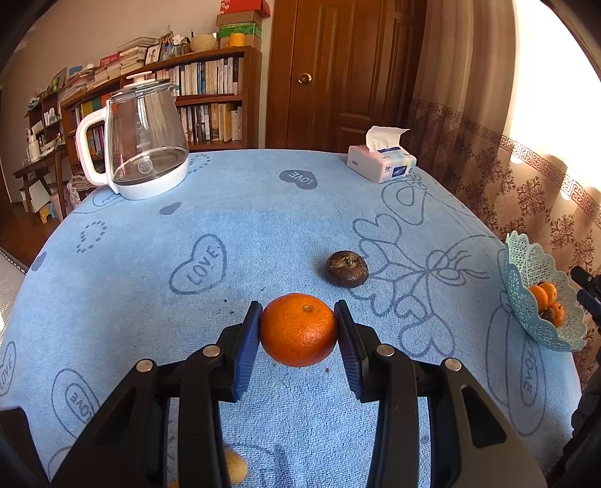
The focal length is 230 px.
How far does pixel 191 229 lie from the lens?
259 millimetres

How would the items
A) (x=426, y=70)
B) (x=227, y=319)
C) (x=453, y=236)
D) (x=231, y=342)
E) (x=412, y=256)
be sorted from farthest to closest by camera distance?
(x=426, y=70) > (x=453, y=236) > (x=412, y=256) > (x=227, y=319) > (x=231, y=342)

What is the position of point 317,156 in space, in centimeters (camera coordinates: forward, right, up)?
(47.1, 4.2, 19.6)

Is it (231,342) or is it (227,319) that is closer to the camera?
(231,342)

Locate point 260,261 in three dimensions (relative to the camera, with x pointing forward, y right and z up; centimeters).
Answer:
(23.5, -3.9, -1.4)

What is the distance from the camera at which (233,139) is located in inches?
43.79

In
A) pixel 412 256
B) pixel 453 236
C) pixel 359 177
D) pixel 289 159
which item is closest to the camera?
pixel 412 256

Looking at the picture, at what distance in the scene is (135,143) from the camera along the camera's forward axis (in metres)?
0.27

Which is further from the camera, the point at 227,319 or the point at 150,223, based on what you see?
the point at 150,223

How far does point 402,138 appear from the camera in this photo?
1.04 meters

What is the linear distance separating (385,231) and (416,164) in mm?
865

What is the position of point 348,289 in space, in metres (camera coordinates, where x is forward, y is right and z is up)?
(0.219, 0.049, -0.041)

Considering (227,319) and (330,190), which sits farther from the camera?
(330,190)

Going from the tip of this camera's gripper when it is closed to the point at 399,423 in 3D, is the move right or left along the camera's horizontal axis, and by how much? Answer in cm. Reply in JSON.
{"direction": "right", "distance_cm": 2.7}

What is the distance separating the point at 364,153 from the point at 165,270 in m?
0.39

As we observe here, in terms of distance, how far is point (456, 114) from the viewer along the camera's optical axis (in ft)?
2.21

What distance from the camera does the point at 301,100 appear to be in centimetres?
111.9

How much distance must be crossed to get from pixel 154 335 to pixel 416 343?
0.744ft

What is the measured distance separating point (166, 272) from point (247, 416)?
15.9 centimetres

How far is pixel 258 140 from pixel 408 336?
1352 millimetres

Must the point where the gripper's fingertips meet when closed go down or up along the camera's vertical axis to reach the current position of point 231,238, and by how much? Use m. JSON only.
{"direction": "up", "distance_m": 0.045}

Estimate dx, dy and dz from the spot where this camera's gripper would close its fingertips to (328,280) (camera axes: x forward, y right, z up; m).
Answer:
(0.092, 0.030, 0.002)

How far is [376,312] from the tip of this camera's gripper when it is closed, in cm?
10.3

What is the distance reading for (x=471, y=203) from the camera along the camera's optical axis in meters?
0.83

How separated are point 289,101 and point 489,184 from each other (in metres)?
1.09

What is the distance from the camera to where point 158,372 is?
0.06 meters

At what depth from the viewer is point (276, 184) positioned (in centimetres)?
36.3
